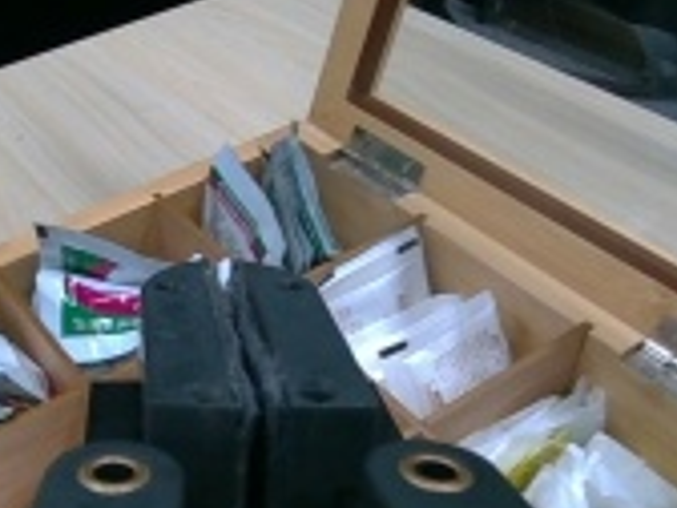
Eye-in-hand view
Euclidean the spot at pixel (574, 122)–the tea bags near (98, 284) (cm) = 17.1
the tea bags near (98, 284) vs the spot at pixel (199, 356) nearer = spot at pixel (199, 356)
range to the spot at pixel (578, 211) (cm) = 30.8
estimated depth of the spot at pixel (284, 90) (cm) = 54.8
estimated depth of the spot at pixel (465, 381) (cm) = 30.3
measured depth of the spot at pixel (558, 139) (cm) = 32.0
